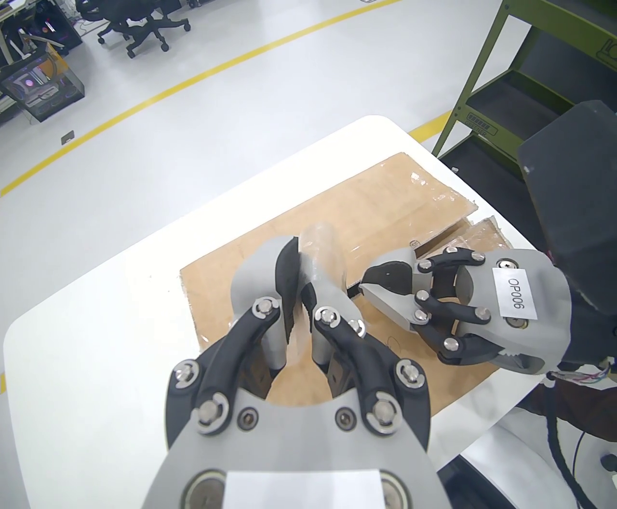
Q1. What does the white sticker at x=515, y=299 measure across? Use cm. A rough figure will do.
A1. about 2 cm

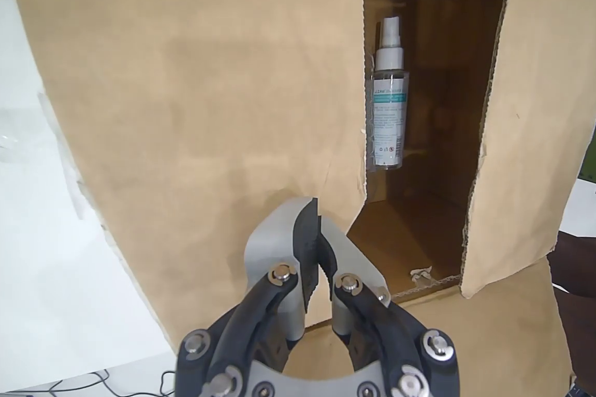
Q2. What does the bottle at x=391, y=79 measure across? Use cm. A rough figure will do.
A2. about 3 cm

